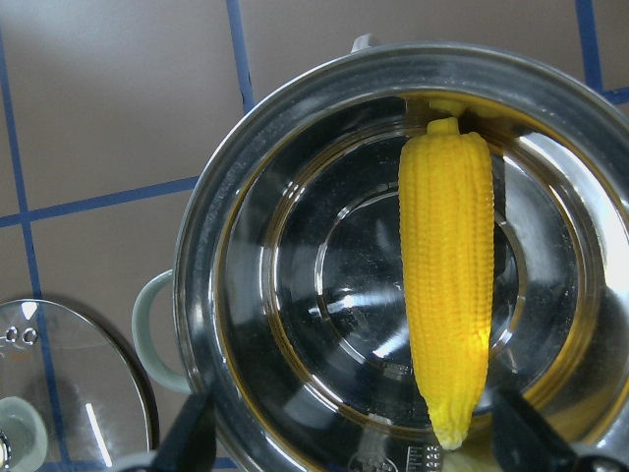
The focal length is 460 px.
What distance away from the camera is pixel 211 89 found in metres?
0.369

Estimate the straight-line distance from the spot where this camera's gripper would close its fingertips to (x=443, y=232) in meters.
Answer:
0.119

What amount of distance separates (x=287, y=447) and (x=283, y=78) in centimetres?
26.0

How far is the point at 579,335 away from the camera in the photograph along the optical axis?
262mm

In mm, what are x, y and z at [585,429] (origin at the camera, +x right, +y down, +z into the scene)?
(129, 92, 217)

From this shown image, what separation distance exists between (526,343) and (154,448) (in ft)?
1.056

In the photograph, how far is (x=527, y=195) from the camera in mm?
277

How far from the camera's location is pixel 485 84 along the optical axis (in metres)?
0.202

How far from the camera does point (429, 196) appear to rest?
0.814 feet

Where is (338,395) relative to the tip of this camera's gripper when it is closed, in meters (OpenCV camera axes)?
(0.003, 0.048, 0.144)

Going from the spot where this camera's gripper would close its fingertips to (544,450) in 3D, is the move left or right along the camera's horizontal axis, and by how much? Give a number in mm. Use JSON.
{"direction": "right", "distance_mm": 44}

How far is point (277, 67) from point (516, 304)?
0.245 meters

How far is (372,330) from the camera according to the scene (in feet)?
1.069

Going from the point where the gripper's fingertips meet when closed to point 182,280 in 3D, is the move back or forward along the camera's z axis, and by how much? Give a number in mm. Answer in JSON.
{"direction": "forward", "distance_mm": 78}

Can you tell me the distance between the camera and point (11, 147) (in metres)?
0.425

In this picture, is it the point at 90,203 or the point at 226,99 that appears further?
the point at 90,203

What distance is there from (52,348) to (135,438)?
11.5 cm

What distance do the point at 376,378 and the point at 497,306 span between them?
9.6 cm

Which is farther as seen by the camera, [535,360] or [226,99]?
[226,99]

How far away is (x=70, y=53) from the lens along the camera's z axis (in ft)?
1.319

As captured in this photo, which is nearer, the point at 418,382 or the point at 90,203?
the point at 418,382

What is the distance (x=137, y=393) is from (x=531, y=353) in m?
0.324

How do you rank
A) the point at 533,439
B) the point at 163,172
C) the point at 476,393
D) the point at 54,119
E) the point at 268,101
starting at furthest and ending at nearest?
the point at 54,119
the point at 163,172
the point at 476,393
the point at 268,101
the point at 533,439

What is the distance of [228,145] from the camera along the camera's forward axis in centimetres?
23.2

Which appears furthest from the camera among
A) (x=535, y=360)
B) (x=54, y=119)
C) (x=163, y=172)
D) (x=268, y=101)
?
(x=54, y=119)

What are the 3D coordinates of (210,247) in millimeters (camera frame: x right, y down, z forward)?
(-56, 5, 243)

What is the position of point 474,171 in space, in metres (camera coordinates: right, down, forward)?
(0.084, -0.035, 0.242)
